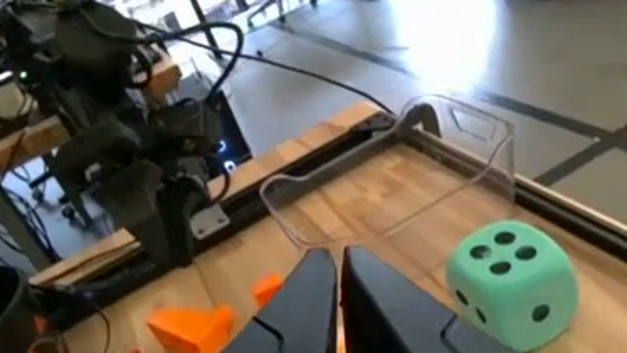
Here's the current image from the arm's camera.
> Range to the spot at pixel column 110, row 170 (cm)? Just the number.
43.8
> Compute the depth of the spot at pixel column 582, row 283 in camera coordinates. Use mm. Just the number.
508
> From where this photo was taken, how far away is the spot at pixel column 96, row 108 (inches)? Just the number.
18.9
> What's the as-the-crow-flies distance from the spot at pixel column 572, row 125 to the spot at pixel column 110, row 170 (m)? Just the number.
2.194
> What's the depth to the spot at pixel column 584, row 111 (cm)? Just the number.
230.3
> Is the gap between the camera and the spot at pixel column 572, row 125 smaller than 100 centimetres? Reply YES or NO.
NO
